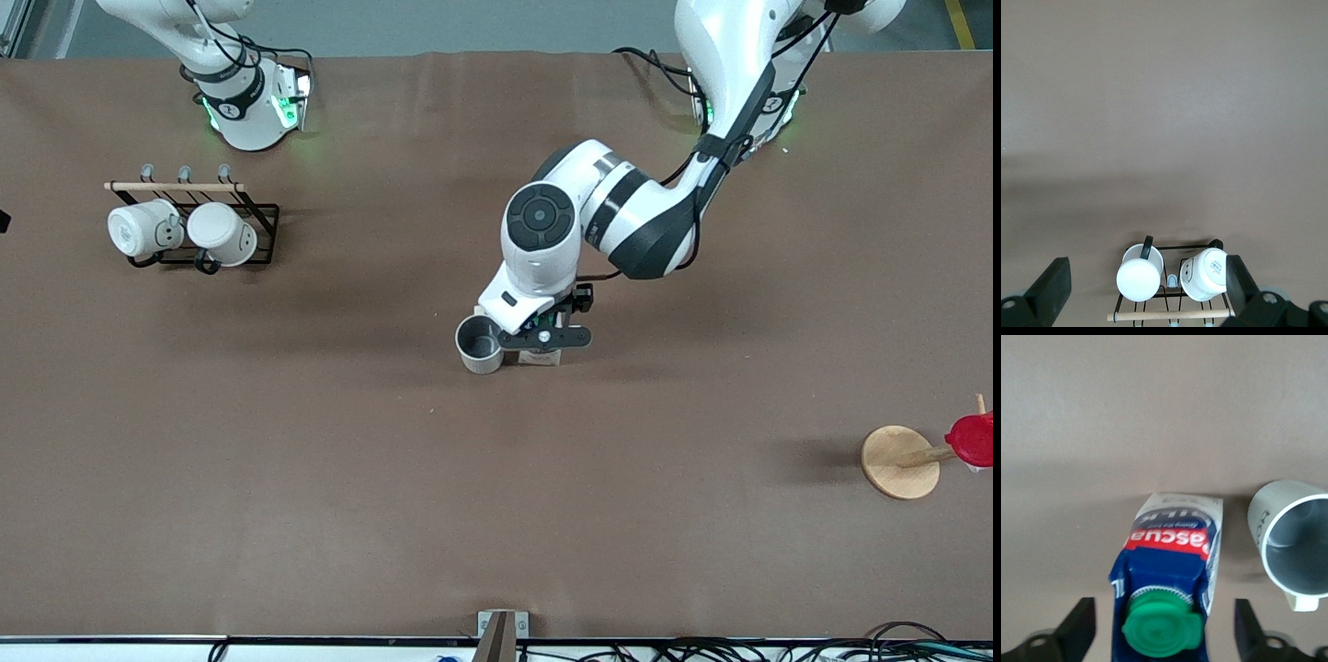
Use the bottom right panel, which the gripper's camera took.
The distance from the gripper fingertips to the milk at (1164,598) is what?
44 mm.

